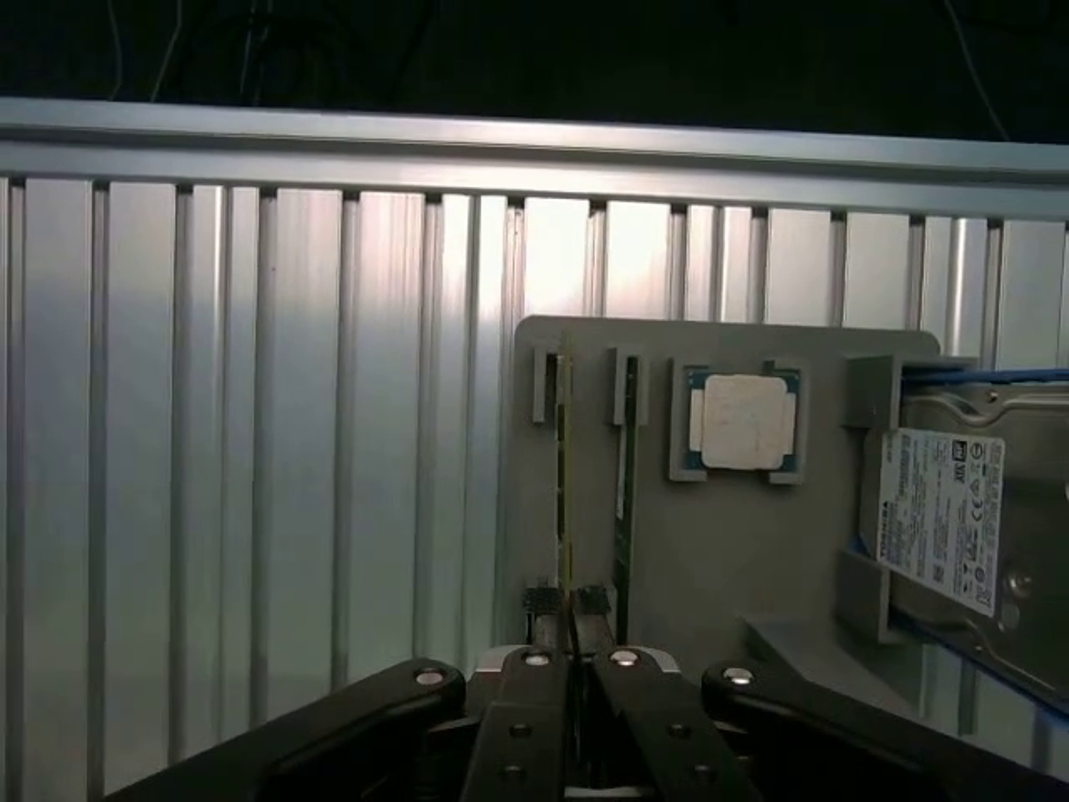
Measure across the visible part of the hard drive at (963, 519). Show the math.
Real size ≈ 10.0 cm
Endpoints: (963, 385), (963, 654)
Apparent size = 654 − 385 = 269 px
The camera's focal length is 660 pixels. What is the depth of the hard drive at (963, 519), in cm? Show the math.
Depth = focal length × real size ÷ apparent size = 660 × 10.0 ÷ 269 = 24.5 cm
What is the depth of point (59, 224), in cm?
31.3
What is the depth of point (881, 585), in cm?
28.2
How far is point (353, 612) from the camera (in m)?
0.320
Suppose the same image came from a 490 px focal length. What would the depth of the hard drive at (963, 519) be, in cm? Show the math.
Depth = focal length × real size ÷ apparent size = 490 × 10.0 ÷ 269 = 18.2 cm
